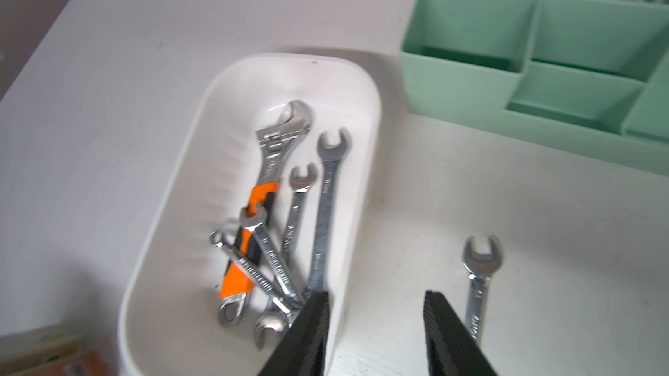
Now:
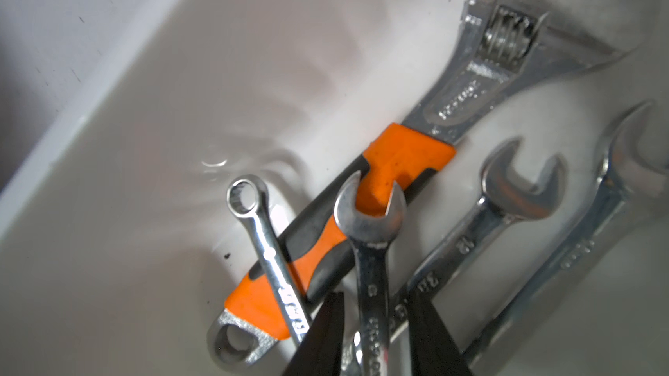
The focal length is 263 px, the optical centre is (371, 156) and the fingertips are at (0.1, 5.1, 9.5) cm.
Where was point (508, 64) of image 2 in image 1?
[278, 150]
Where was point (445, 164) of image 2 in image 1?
[276, 189]
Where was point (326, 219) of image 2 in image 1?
[243, 229]
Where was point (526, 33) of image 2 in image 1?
[277, 139]
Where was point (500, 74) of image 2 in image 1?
[277, 153]
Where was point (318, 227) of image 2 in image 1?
[242, 233]
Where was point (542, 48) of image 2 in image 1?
[284, 141]
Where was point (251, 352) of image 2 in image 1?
[237, 313]
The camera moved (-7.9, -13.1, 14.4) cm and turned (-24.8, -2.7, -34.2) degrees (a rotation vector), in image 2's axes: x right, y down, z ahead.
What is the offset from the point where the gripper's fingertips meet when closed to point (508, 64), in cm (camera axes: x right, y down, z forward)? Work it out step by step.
Match in image 1: (278, 150)
Lens distortion: small
Without the rotation = (278, 150) rotated by (24.8, 2.7, 34.2) degrees = (336, -23)
Parallax in x = 336 - 508 = -172 px
Pixels from centre = 336 - 371 = -35 px
Depth = (focal length · move right - pixels from centre · move ahead) / parallax = (263 · (-7.9) - (-35) · 14.4) / (-172) = (-2077.7 - (-504)) / (-172) = -1573.7 / (-172) = 9.1 cm
Right of the camera ≈ 4.8 cm
Down from the camera ≈ -3.0 cm
From the fingertips = (right, down, depth) - fingertips = (4.8, -3.0, 9.1) - (0.1, 5.1, 9.5) = (4.7, -8.1, -0.4) cm
Between the fingers? no
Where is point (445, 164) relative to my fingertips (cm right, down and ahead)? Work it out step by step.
Match in image 1: (276, 189)
Lens distortion: small
Without the rotation = (276, 189) rotated by (24.8, 2.7, 34.2) degrees = (315, 18)
Parallax in y = 18 - 164 = -146 px
Pixels from centre = 18 - 156 = -138 px
Depth = (focal length · move down - pixels from centre · move ahead) / parallax = (263 · (-13.1) - (-138) · 14.4) / (-146) = (-3445.3 - (-1987.2)) / (-146) = -1458.1 / (-146) = 10.0 cm
Right of the camera = (x - centre x) · depth / focal length = (445 - 371) · 10.0 / 263 = 2.8 cm
Down from the camera = (y - centre y) · depth / focal length = (164 - 156) · 10.0 / 263 = 0.3 cm
From the fingertips = (right, down, depth) - fingertips = (2.8, 0.3, 10.0) - (0.1, 5.1, 9.5) = (2.7, -4.8, 0.5) cm
Between the fingers? no
